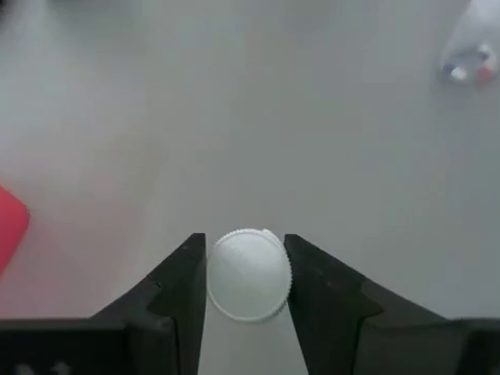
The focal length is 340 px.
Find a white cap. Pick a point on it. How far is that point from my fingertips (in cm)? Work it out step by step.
Where the fingertips would meet: pixel (246, 249), depth: about 11.0 cm
White cap: pixel (247, 273), depth: about 9.5 cm
Forward = object depth - fingertip depth = 9.5 - 11.0 = -1.5 cm
Right of the fingertips: about -0.1 cm
Down from the fingertips: about 0.4 cm
Total distance = sqrt(forward^2 + right^2 + down^2) = sqrt((-1.5)^2 + (-0.1)^2 + 0.4^2) = 1.6 cm
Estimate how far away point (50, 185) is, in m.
0.249
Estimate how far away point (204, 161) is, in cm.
23.0
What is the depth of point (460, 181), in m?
0.188
